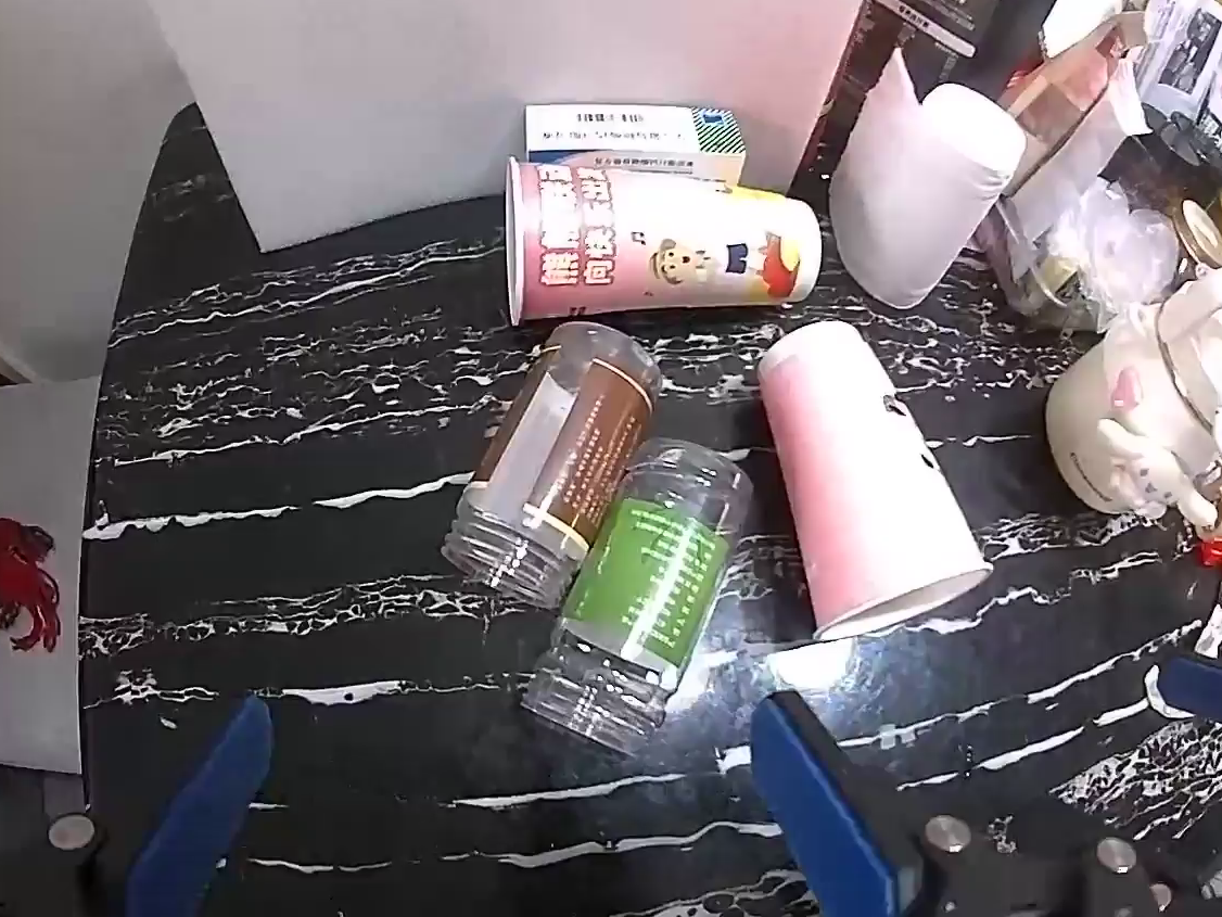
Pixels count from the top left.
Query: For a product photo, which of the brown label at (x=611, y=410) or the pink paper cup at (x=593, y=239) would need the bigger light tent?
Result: the pink paper cup
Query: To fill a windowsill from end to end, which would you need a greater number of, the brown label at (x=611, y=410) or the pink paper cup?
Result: the brown label
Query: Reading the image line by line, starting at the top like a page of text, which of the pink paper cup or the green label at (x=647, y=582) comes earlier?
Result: the pink paper cup
